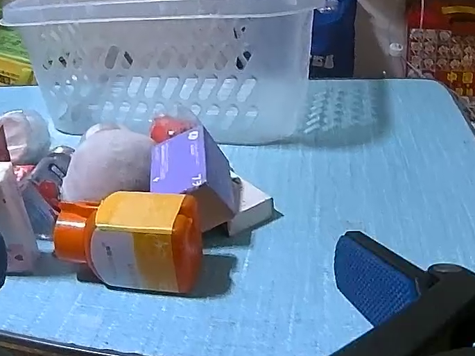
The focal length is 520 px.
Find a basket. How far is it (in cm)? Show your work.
Pixel: (130, 47)
Opposite edges: (28, 53), (309, 53)
Apparent span = 309 - 28 = 281 px
Actual span ≈ 24.7 cm
Distance from the camera = focal length × actual span / apparent span = 520 × 24.7 / 281 = 45.7 cm
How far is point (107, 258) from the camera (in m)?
0.269
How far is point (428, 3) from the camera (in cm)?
100.9
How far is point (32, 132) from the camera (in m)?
0.386
